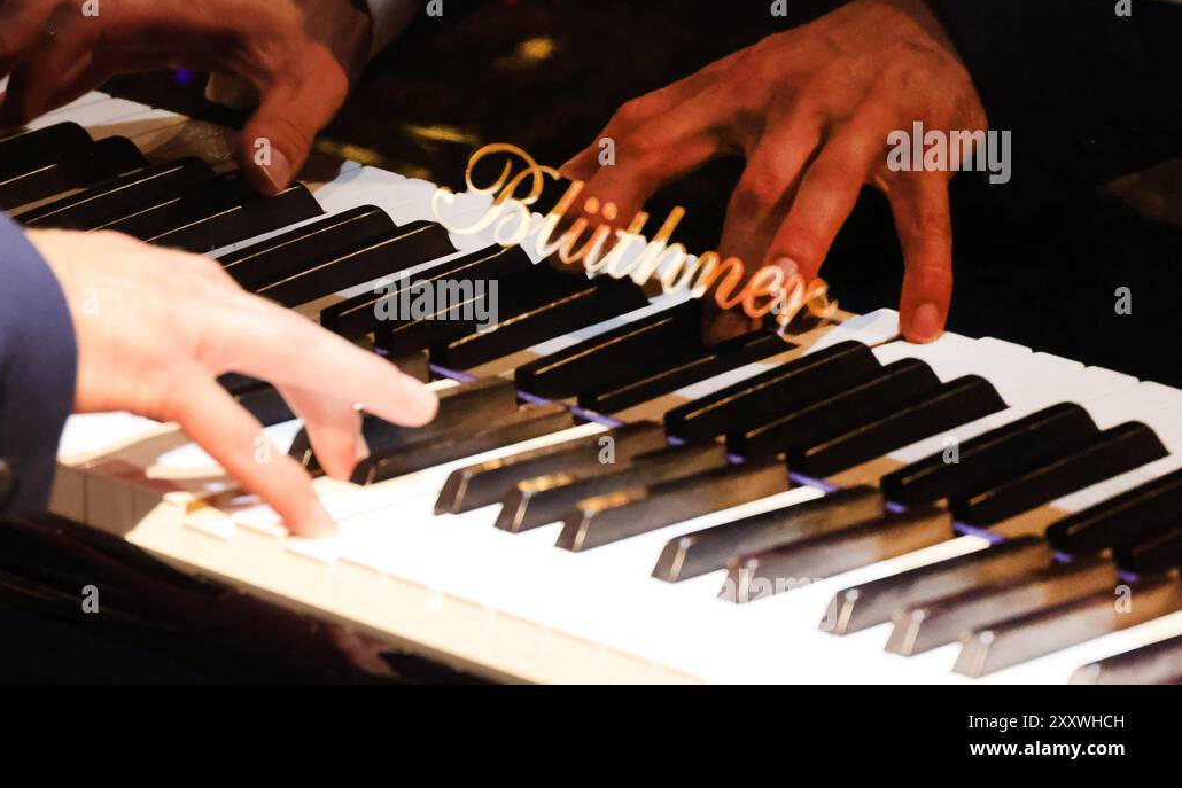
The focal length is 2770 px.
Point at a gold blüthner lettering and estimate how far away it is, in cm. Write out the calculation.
Position in the image: (623, 241)
Opposite edges: (441, 187), (834, 312)
Span in the image = sqrt((834 - 441)^2 + (312 - 187)^2) = 412 px
Actual span ≈ 13.5 cm
Distance from the camera = focal length * actual span / span in the image = 2770 * 13.5 / 412 = 90.8 cm
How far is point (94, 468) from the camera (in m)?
0.841
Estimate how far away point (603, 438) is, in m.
0.837
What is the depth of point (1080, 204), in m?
0.840
